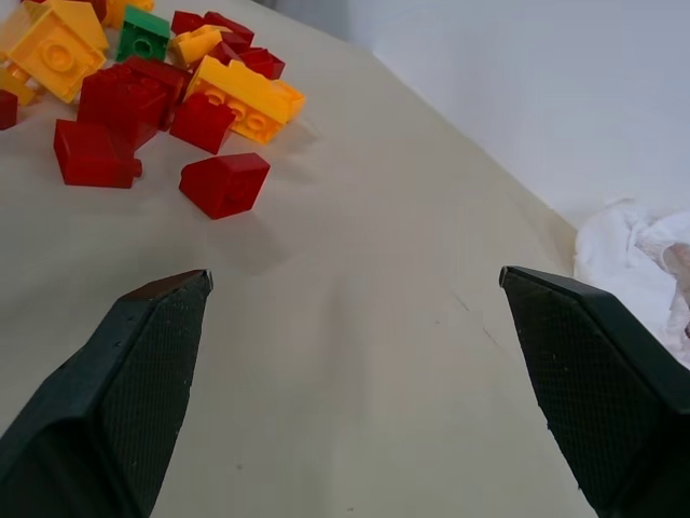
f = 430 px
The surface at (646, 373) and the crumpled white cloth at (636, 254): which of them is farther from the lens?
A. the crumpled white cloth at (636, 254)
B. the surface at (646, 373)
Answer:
A
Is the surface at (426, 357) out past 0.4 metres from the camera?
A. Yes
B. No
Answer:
B
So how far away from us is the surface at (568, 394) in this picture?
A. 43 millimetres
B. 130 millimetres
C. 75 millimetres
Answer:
C
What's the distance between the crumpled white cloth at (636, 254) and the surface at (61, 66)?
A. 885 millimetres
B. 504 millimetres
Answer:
B
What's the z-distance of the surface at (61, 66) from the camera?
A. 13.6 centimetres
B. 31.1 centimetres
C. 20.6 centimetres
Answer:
C
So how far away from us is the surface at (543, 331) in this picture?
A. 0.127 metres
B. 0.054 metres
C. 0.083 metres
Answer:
C
